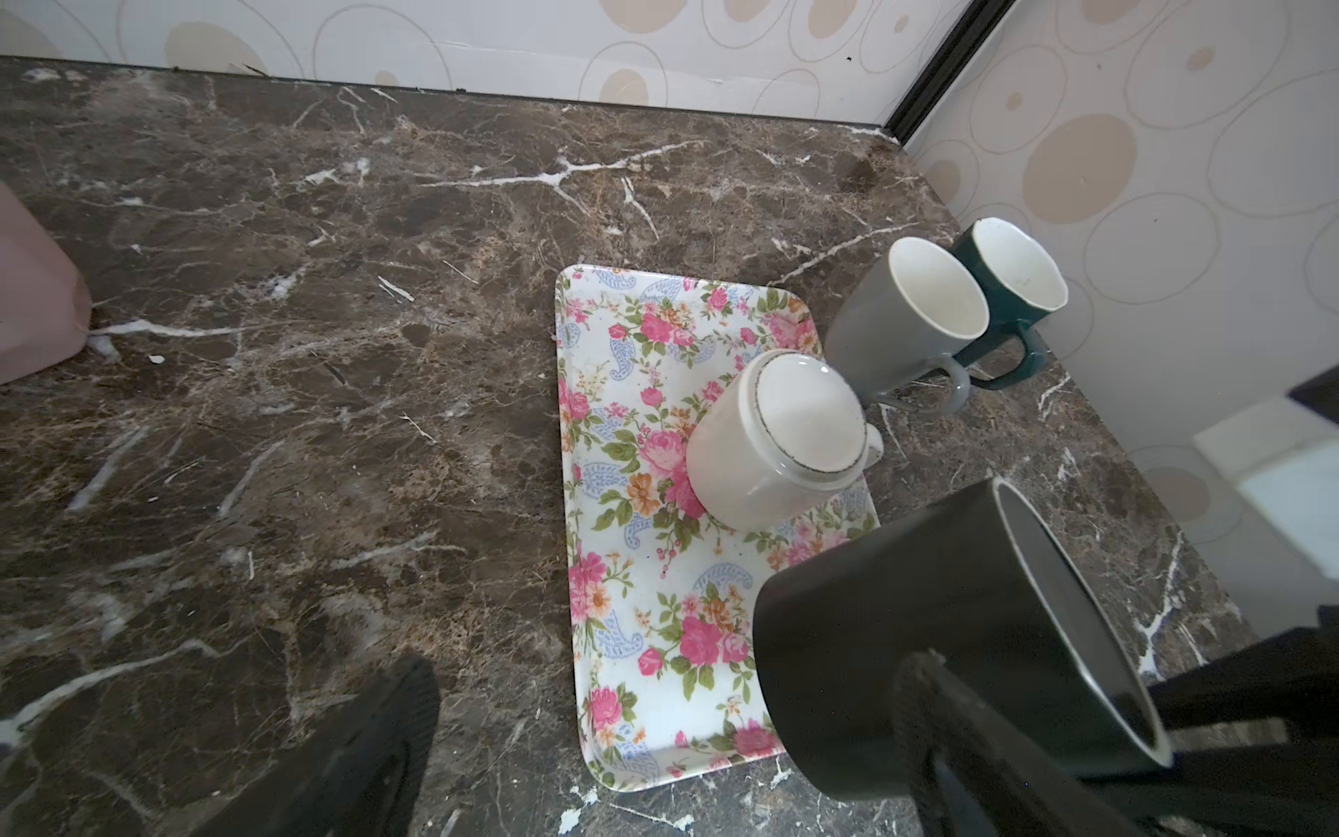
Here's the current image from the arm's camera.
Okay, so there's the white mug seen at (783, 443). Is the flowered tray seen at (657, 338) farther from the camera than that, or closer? farther
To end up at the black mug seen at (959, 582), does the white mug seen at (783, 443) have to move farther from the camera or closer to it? closer
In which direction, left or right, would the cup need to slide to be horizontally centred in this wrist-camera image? left
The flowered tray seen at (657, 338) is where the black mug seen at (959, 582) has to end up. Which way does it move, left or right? left
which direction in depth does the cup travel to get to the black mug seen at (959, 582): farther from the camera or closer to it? closer
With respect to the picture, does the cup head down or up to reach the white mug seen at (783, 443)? down
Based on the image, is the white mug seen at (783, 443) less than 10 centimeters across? yes
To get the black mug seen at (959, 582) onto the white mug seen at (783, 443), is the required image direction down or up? up
